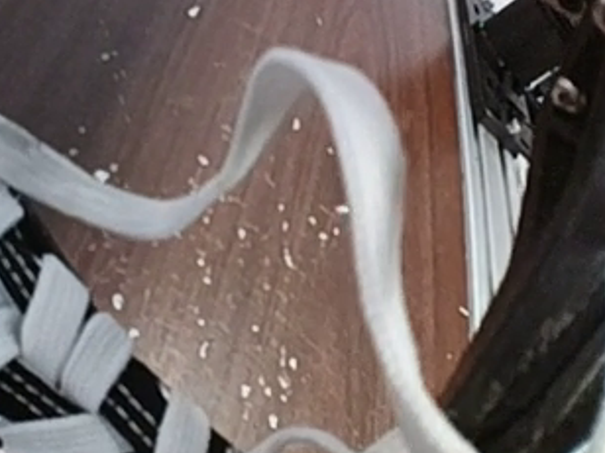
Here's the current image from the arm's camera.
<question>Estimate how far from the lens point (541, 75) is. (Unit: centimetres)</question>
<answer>Measured from the camera, point (541, 75) is 47.9 centimetres away.</answer>
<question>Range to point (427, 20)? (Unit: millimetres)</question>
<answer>Point (427, 20) is at a depth of 462 millimetres.</answer>
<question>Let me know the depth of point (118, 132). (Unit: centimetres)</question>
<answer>The distance from the camera to point (118, 132) is 20.5 centimetres.</answer>
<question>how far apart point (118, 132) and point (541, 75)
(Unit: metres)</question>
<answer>The straight-line distance between point (118, 132) and point (541, 75) is 0.377 metres.</answer>
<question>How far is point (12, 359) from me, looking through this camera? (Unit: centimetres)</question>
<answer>Point (12, 359) sits 9.9 centimetres from the camera.</answer>
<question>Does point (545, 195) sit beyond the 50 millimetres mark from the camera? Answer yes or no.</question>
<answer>Yes</answer>
